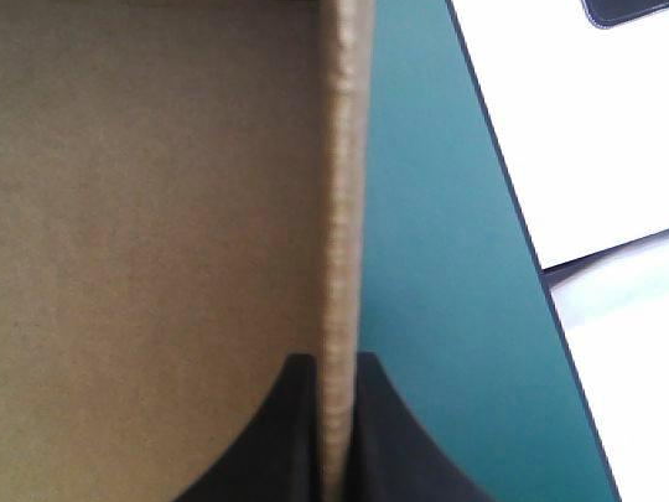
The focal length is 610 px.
- pixel [470, 217] depth: 24.2 cm
- pixel [597, 474] depth from viewpoint: 24.7 cm
- estimated depth of pixel [430, 394]: 24.1 cm
- depth to pixel [26, 139]: 16.5 cm
- distance camera to pixel [276, 123]: 15.9 cm
- range to pixel [65, 262]: 17.2 cm
